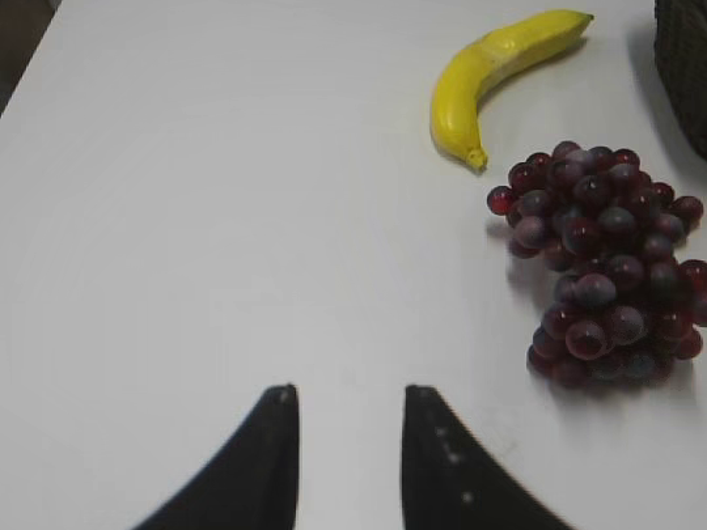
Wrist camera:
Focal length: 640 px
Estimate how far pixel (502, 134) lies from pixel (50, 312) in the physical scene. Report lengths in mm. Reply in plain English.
The distance separating pixel (50, 312) and pixel (502, 134) is roughly 313 mm.
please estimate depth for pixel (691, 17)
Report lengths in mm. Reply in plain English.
Pixel (691, 17) is at a depth of 381 mm.
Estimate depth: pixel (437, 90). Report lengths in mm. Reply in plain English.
In this image, the depth of pixel (437, 90) is roughly 437 mm.
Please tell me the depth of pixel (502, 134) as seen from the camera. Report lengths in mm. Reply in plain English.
The camera is separated from pixel (502, 134) by 445 mm.
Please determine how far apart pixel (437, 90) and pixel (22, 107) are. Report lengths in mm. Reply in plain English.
Pixel (437, 90) and pixel (22, 107) are 322 mm apart.
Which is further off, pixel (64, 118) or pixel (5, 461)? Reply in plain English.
Out of pixel (64, 118) and pixel (5, 461), the one further from the camera is pixel (64, 118).
